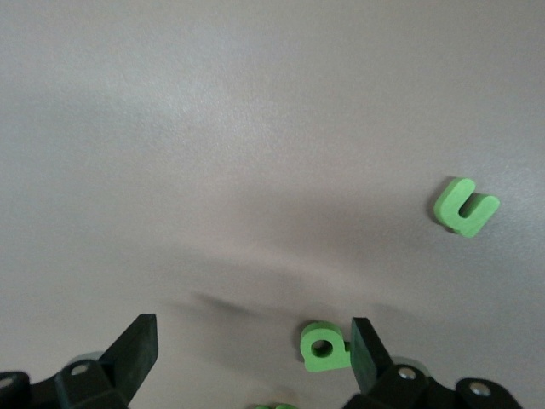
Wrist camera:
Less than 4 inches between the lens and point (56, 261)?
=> No.
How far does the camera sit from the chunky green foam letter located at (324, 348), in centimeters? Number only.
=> 18.5
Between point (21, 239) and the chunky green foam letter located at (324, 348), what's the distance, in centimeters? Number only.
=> 18.9
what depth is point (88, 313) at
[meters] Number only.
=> 0.197
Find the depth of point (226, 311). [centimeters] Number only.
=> 18.9
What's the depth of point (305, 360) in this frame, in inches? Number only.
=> 7.1
